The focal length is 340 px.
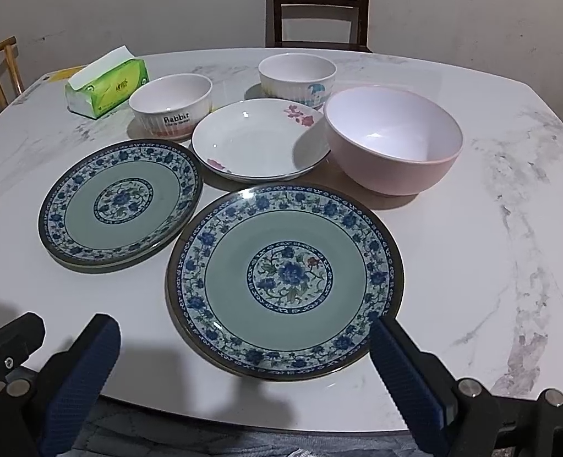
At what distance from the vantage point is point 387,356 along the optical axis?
0.332 ft

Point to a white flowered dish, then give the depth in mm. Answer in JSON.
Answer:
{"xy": [260, 139], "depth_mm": 432}

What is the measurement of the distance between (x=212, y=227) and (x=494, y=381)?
0.971 feet

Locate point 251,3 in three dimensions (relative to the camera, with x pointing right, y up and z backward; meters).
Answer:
(-0.087, 0.827, -1.044)

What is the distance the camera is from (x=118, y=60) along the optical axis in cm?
49.6

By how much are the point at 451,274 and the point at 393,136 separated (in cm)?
18.6

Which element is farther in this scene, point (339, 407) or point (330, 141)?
point (330, 141)

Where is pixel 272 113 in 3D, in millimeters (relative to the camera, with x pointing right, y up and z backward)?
(-11, 157, -446)

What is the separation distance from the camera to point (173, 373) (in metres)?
0.24

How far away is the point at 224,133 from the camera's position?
0.42m

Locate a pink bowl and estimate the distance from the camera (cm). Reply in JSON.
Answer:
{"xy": [393, 139], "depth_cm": 39.5}

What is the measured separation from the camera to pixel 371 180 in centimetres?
31.4

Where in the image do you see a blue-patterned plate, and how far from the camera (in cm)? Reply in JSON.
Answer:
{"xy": [284, 280], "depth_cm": 28.7}

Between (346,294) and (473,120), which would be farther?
(473,120)

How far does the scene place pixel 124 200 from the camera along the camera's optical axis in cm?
35.1

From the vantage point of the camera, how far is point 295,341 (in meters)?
0.25

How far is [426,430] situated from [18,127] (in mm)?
752

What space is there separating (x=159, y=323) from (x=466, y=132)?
500 millimetres

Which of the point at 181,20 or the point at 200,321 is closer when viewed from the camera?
the point at 200,321

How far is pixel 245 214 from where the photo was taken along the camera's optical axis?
12.97 inches
